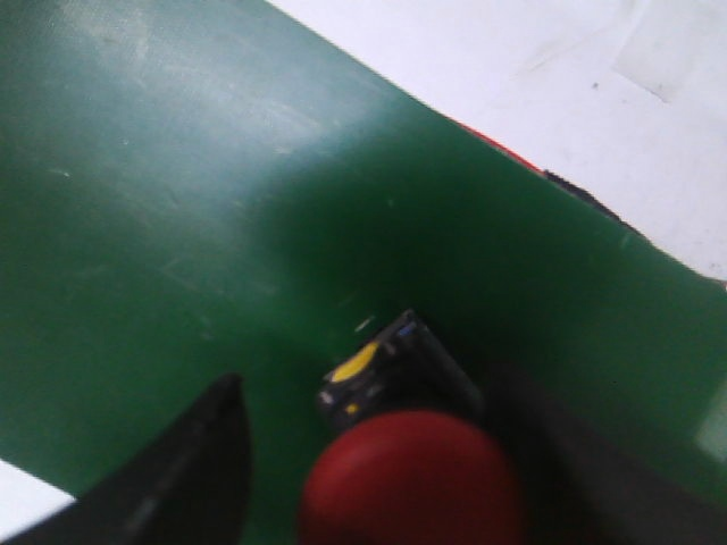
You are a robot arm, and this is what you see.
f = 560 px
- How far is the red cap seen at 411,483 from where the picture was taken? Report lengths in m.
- 0.093 meters
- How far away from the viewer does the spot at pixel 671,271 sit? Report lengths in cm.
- 16.4 centimeters
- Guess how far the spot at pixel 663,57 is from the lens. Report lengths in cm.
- 22.4 centimeters
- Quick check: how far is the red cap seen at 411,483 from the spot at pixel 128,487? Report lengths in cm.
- 4.4 centimeters
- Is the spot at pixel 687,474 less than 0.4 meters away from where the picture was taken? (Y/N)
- Y
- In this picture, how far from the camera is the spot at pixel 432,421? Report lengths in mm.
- 98 millimeters
